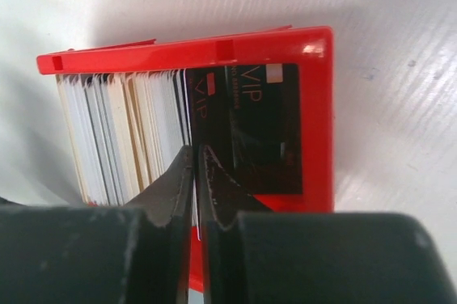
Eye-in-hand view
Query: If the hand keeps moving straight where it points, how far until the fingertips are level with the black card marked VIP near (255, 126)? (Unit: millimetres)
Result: 25 millimetres.
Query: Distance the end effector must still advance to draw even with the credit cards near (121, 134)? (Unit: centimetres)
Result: 2.4 centimetres.
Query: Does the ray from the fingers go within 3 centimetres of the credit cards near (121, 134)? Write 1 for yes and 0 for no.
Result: 0
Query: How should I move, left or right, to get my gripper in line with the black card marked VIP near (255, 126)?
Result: Right.
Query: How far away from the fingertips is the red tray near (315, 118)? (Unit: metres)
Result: 0.060 metres.
